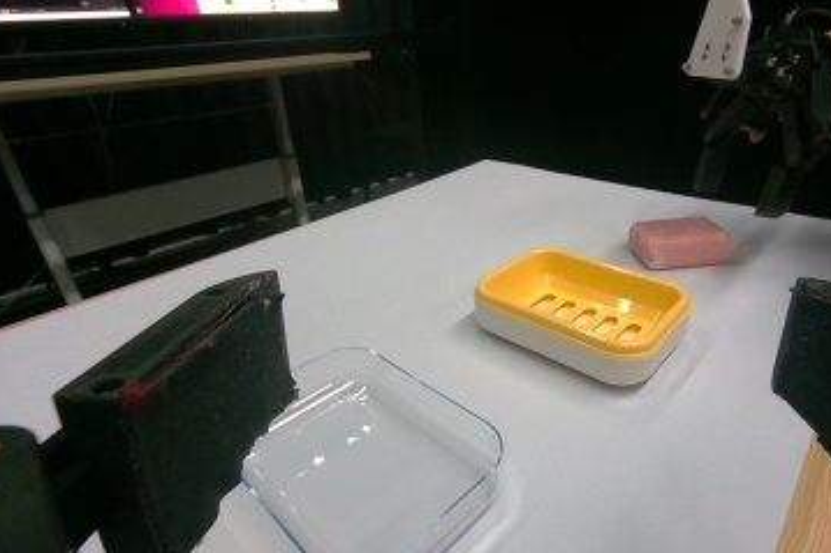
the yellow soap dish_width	13 centimeters
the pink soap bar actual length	8 centimeters
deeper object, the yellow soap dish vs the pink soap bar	the pink soap bar
